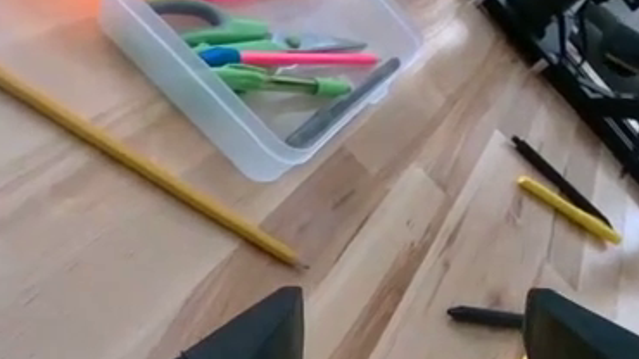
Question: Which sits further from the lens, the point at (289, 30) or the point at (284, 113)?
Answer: The point at (289, 30) is more distant.

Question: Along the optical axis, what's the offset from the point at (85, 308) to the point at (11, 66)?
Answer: Roughly 0.041 m farther from the camera.

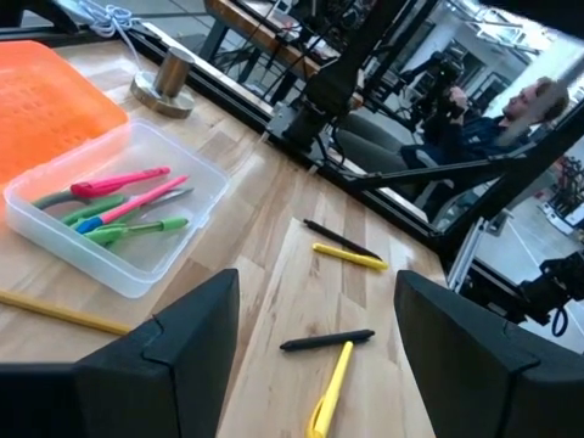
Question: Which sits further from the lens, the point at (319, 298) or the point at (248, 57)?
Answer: The point at (248, 57) is more distant.

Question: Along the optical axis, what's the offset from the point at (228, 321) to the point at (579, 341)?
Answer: Roughly 3.361 m farther from the camera.

